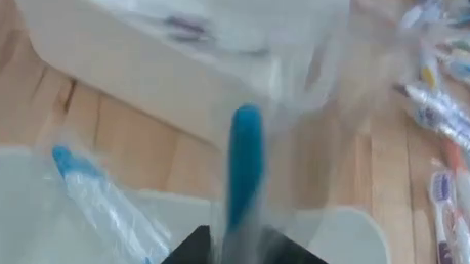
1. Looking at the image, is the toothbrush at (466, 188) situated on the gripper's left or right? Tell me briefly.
Right, that's it.
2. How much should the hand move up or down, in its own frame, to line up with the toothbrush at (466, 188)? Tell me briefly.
It's 62 mm down in the gripper's frame.
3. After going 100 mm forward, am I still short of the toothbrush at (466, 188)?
Yes
